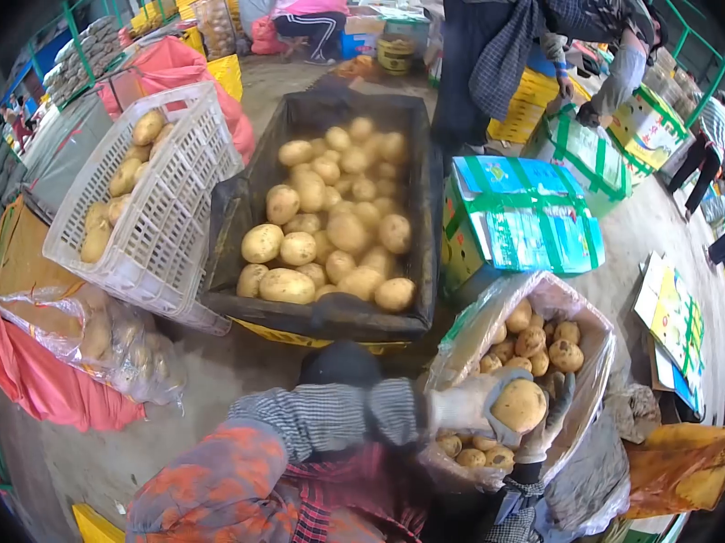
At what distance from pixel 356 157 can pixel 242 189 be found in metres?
0.293

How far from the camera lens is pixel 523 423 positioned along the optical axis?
0.268 metres

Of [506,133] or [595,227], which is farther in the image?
[506,133]

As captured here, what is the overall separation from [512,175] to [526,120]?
2.164 ft

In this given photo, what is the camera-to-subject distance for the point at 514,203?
60.6 centimetres

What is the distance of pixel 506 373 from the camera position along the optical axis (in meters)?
0.316

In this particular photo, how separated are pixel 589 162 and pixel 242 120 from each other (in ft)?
4.471

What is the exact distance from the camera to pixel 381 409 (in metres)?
0.299

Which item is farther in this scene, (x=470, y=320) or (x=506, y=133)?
(x=506, y=133)

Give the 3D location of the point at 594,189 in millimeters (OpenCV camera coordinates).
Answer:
(848, -304, 724)

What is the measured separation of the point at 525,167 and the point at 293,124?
68.1 centimetres

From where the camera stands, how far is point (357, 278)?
47.8 cm

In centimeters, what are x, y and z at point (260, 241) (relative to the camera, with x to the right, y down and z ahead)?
(-20.1, -5.9, 52.1)

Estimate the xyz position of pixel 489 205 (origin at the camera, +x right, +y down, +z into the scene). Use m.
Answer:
(0.300, -0.157, 0.601)

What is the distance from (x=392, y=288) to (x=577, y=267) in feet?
1.665

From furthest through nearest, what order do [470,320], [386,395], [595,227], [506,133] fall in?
[506,133]
[595,227]
[470,320]
[386,395]

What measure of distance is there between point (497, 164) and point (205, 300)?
30.57 inches

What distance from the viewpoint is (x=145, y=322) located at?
2.057 ft

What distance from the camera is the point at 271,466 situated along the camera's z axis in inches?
8.69

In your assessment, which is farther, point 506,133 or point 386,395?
point 506,133

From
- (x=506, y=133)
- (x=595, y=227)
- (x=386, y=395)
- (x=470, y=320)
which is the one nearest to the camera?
(x=386, y=395)

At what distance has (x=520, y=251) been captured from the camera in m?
0.560

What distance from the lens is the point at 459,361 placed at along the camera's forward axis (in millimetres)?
492
